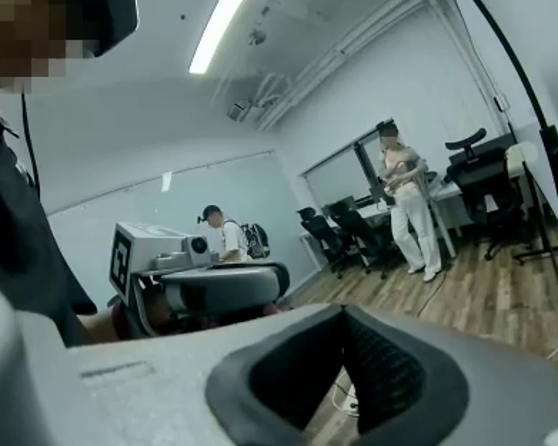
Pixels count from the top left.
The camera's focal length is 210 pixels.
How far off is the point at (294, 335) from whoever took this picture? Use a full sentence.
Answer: The distance from the camera to the point at (294, 335) is 8.3 centimetres.
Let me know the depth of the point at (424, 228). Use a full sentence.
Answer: The estimated depth of the point at (424, 228) from the camera is 178.2 centimetres.
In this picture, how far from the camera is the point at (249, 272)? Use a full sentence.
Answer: The camera is separated from the point at (249, 272) by 16.8 centimetres.
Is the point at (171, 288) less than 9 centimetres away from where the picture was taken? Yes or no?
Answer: No.
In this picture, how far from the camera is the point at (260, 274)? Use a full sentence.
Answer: From where the picture was taken, the point at (260, 274) is about 16.7 centimetres away.
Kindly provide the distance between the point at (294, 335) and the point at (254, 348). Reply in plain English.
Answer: Straight-line distance, the point at (294, 335) to the point at (254, 348): 1.7 centimetres.
